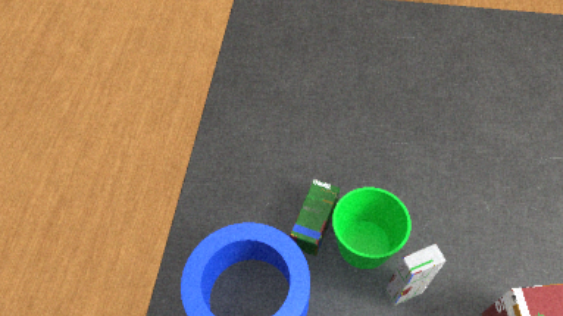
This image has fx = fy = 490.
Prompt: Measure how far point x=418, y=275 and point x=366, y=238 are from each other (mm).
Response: Approximately 101 mm.

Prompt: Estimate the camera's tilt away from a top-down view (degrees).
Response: Approximately 33 deg.

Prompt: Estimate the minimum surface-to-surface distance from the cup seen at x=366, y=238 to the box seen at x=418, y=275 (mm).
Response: Approximately 15 mm.

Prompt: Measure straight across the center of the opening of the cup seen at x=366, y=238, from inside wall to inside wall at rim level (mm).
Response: Approximately 65 mm.

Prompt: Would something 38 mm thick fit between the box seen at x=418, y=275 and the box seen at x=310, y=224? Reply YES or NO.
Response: YES.

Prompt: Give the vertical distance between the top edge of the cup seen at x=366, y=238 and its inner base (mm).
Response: Approximately 50 mm.

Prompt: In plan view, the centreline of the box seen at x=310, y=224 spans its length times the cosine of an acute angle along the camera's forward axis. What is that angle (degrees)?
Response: Approximately 24 deg.

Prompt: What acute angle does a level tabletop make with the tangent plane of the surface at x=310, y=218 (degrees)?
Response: Approximately 0 deg.

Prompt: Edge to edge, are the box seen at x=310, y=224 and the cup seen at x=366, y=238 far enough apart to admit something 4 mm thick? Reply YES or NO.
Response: YES.

